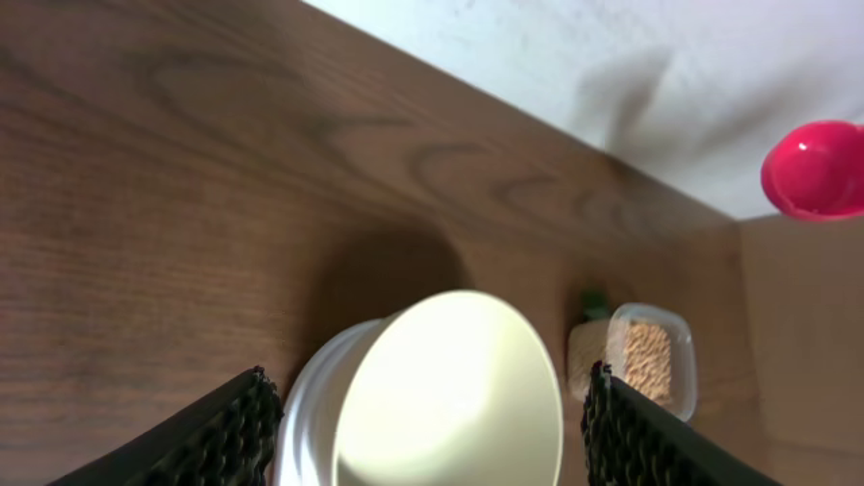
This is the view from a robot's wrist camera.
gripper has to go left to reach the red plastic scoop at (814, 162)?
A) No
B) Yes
A

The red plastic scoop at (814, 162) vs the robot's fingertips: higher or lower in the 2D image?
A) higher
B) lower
A

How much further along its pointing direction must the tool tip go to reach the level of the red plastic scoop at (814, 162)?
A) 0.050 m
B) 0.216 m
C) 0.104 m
B

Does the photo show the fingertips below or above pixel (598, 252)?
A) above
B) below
B

